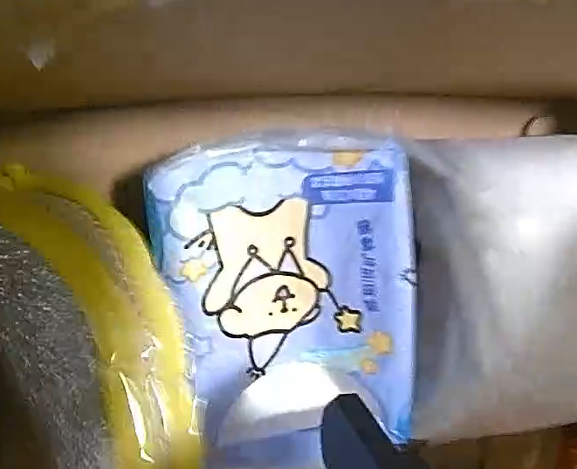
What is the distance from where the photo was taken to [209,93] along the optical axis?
146 millimetres

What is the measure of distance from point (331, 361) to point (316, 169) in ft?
0.175

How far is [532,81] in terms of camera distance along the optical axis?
149mm

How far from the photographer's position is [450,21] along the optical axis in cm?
8.8

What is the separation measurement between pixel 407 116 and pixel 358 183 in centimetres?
5.1

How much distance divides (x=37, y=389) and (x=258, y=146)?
0.273 ft

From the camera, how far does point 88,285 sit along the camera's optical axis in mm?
117

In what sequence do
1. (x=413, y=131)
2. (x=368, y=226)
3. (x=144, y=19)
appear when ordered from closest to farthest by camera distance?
(x=144, y=19) < (x=368, y=226) < (x=413, y=131)

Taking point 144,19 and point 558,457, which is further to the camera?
point 558,457

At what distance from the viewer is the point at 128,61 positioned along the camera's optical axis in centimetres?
9.8

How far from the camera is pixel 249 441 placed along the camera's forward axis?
5.88 inches

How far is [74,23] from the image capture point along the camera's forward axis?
0.224ft

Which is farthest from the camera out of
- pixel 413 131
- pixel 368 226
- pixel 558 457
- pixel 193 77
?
pixel 558 457

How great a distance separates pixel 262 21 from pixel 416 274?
9.4 centimetres

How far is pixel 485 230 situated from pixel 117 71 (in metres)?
0.101

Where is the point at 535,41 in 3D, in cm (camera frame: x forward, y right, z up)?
(10.0, 5.4, 3.9)

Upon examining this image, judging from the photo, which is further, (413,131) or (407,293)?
(413,131)

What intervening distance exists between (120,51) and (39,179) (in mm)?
58

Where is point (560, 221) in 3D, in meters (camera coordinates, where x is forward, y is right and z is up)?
(0.139, 0.079, 0.004)

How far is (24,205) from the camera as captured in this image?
0.390 ft

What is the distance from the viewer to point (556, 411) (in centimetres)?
15.5

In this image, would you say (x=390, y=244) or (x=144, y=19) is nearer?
(x=144, y=19)

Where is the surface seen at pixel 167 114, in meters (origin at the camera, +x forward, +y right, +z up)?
(0.157, -0.036, 0.036)
